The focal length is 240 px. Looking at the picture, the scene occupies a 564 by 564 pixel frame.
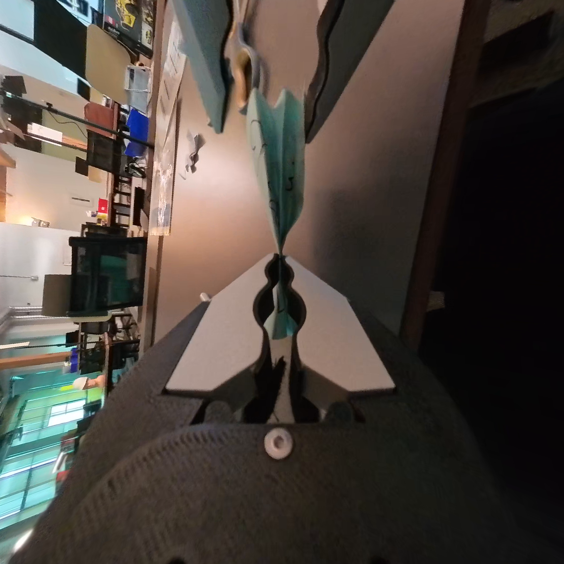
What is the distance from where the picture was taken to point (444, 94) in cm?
11.9

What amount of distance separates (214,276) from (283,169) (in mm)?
224

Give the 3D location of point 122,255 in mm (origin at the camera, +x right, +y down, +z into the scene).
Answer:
(-834, -139, 1235)

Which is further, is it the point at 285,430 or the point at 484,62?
the point at 484,62

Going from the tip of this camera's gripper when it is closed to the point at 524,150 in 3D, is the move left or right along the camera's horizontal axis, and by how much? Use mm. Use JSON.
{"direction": "right", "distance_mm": 189}

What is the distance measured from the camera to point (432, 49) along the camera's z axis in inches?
4.89

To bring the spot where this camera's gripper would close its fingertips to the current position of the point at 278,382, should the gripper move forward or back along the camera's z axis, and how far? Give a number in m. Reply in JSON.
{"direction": "forward", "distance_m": 0.060}

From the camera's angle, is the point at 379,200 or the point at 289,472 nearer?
the point at 289,472

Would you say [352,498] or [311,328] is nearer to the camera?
[352,498]

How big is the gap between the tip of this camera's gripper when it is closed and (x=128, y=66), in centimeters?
223.3

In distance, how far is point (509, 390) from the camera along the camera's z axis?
18.0 cm

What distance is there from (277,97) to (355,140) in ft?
0.402

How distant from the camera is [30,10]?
472.9cm

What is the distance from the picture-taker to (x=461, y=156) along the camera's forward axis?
21.5 centimetres

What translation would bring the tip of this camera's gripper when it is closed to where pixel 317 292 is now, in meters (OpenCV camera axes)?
(0.015, 0.020, -0.050)

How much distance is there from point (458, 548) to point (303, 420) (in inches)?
6.43

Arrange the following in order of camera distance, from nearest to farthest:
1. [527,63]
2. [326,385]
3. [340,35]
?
[326,385]
[340,35]
[527,63]

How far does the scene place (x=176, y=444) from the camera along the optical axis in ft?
0.163

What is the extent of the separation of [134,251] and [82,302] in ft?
1.175

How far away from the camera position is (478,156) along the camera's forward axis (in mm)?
205

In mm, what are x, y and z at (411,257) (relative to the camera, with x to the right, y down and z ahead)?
(71, -13, 129)

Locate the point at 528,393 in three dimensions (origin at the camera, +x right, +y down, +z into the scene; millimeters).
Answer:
(181, 82, 174)

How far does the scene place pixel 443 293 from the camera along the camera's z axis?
0.224m

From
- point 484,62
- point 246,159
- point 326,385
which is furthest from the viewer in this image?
point 484,62

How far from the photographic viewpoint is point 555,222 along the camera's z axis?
0.561 ft

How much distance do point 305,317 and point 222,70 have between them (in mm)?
112

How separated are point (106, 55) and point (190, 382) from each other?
7.374 ft
